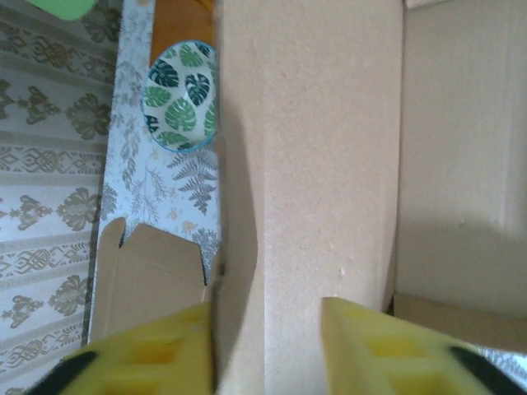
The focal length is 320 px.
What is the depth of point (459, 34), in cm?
26.5
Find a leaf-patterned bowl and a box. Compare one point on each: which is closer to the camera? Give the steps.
Leaf-patterned bowl: at (178, 102), depth ≈ 40.5 cm
Box: at (365, 214), depth ≈ 21.2 cm
Comparison: 21.2 < 40.5
Answer: box
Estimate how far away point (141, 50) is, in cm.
45.5
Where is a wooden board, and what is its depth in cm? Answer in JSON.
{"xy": [179, 20], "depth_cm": 39.8}
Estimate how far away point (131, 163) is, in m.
0.471
